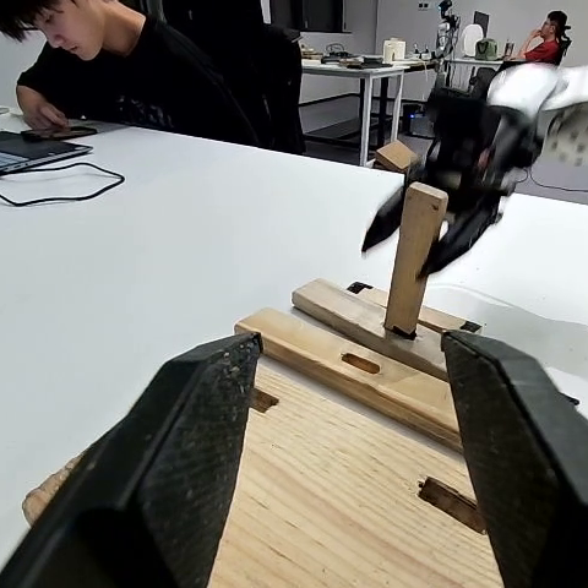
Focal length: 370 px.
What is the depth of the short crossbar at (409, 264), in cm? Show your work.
Actual size: about 11.2 cm
Edges: (393, 331), (429, 186)
Apparent size = sqrt((429 - 393)^2 + (331 - 186)^2) = 149 px
Depth = focal length * actual size / apparent size = 370 * 11.2 / 149 = 27.8 cm
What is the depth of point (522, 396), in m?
0.063
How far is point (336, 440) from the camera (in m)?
0.214
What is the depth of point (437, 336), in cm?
29.6
